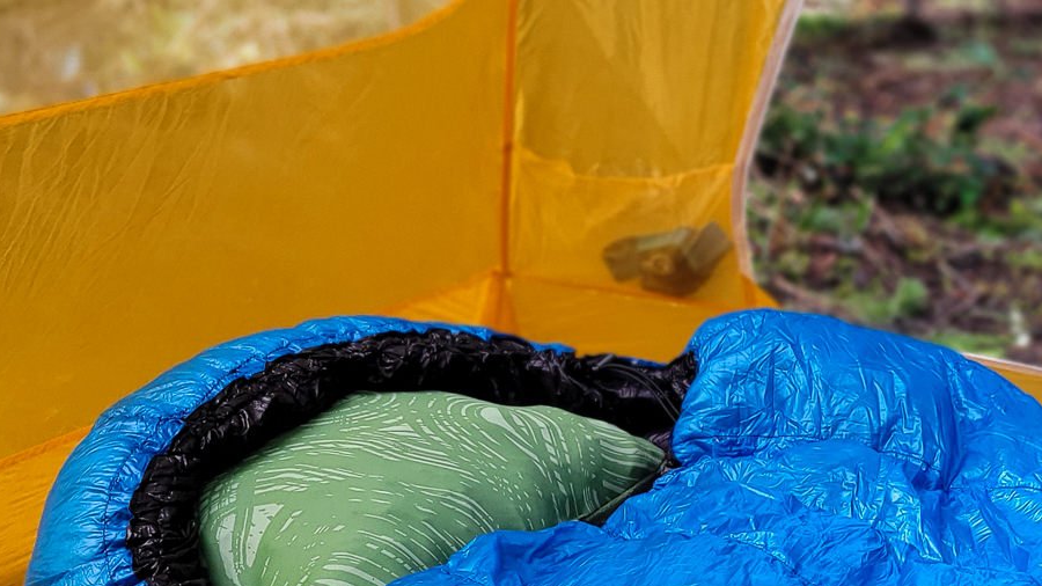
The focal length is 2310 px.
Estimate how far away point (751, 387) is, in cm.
177.0
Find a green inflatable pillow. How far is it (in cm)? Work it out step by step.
Pixel: (396, 500)
Edge pixels: (205, 559), (653, 445)
Span in pixels = sqrt((653 - 205)**2 + (559 - 445)**2) = 462 px
Actual span ~ 32.3 cm
Depth = focal length * actual span / span in pixels = 2310 * 32.3 / 462 = 161.5 cm
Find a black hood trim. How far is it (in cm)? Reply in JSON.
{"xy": [302, 403], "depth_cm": 169.9}
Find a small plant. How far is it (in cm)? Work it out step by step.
Pixel: (892, 156)
Edge pixels: (760, 146), (1011, 170)
Span in pixels = sqrt((1011 - 760)**2 + (170 - 146)**2) = 252 px
Actual span ~ 38.8 cm
Depth = focal length * actual span / span in pixels = 2310 * 38.8 / 252 = 355.7 cm
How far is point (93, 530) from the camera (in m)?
1.582
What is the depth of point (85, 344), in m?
2.057
